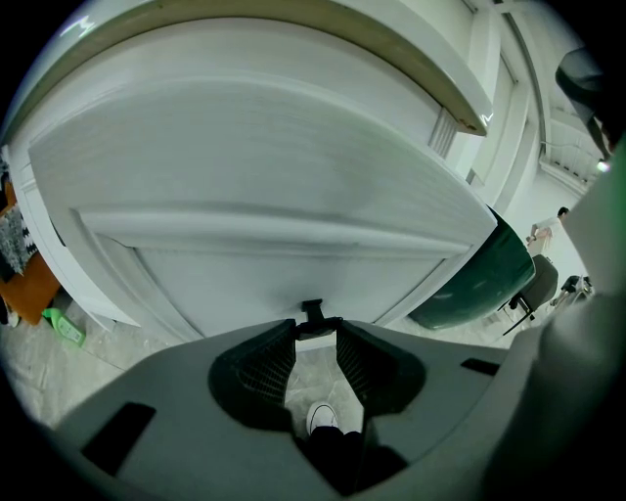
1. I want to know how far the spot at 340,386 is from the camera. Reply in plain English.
Along the camera's viewing axis, the spot at 340,386 is 0.471 meters out.
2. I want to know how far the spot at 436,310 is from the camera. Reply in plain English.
Along the camera's viewing axis, the spot at 436,310 is 0.646 meters out.
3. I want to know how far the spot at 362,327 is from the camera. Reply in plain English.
Along the camera's viewing axis, the spot at 362,327 is 0.083 meters out.
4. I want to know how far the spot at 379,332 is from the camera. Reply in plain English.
Along the camera's viewing axis, the spot at 379,332 is 0.075 meters out.
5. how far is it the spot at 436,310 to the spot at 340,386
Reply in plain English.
The direct distance between the spot at 436,310 and the spot at 340,386 works out to 0.633 meters.
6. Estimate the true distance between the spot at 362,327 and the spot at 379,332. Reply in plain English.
The actual distance between the spot at 362,327 and the spot at 379,332 is close to 0.011 meters.
